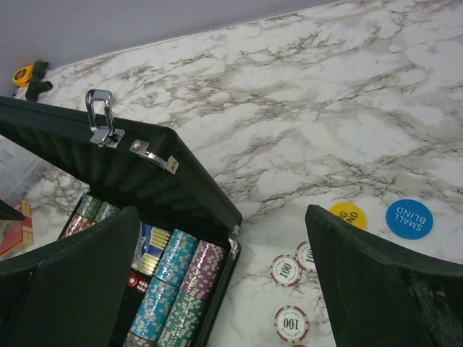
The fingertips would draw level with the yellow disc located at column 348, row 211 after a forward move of 12.1 cm.
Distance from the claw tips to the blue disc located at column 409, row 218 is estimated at 29.9 cm.
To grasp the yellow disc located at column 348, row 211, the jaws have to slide right.
